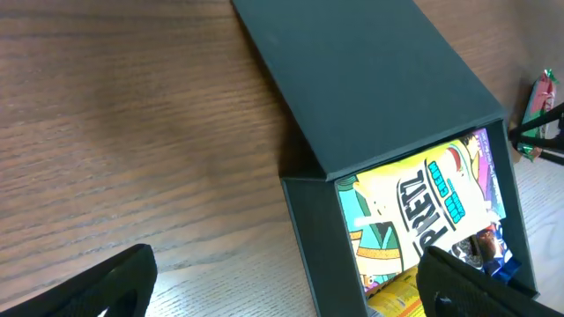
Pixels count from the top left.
Along the gripper's pointing direction, how far is the fingertip plane from the box seen at (386, 96), in inches?
6.0 inches
Camera view: the box seen at (386, 96) left or right of the gripper?
Right
In the end effector frame, what up/down move lines me up with the box seen at (386, 96), in inches?
Up by 0.7 inches
